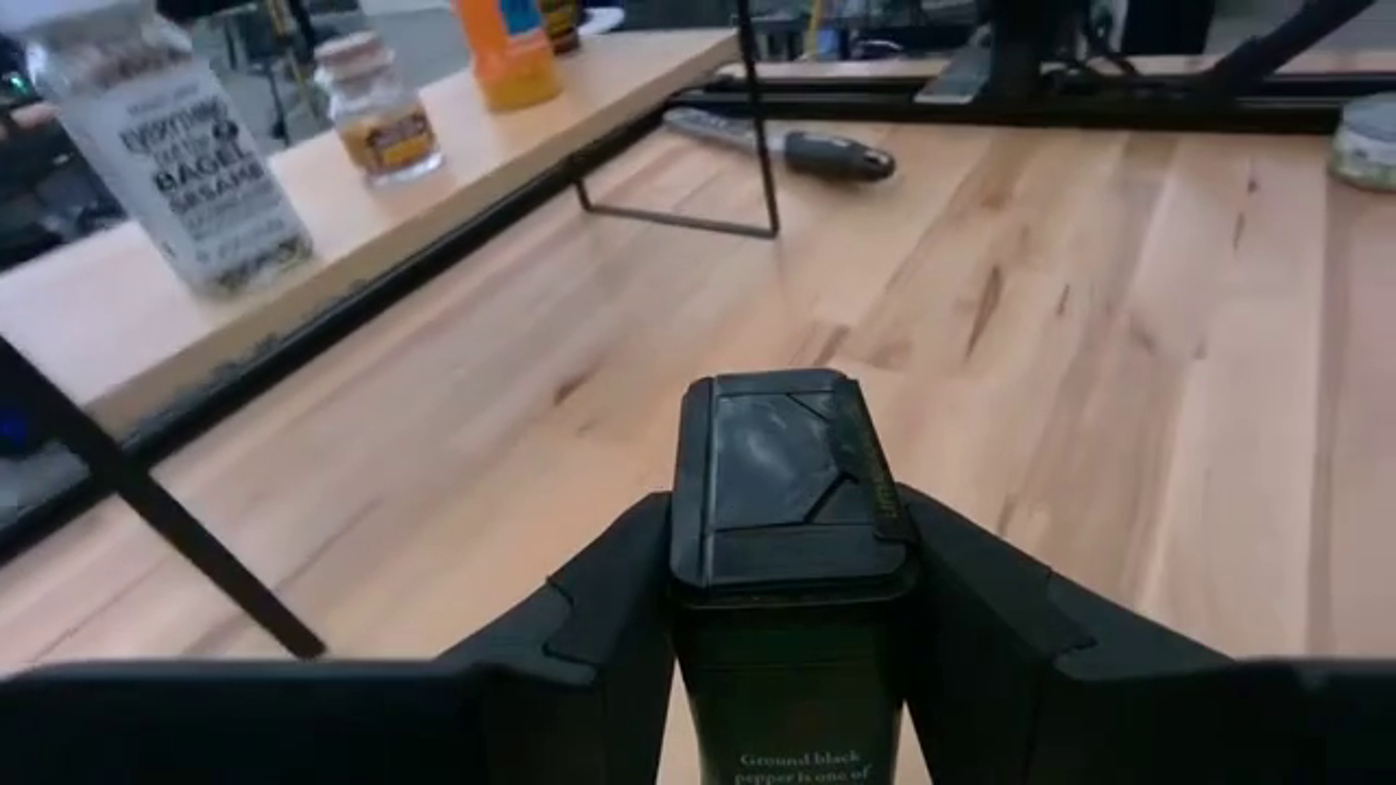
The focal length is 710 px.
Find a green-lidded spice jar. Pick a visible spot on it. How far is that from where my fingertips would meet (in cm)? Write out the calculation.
Where the fingertips would meet: pixel (769, 523), depth ≈ 11.0 cm
Green-lidded spice jar: pixel (792, 563), depth ≈ 8.3 cm
Ahead = object depth - fingertip depth = 8.3 - 11.0 = -2.7 cm
Right of the fingertips ≈ 0.0 cm
Down from the fingertips ≈ 0.0 cm
Straight-line distance = √(ahead² + right² + down²) = √((-2.7)² + 0.0² + 0.0²) = 2.7 cm
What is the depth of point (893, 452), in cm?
34.5
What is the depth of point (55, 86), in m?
0.222
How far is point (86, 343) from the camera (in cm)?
26.2
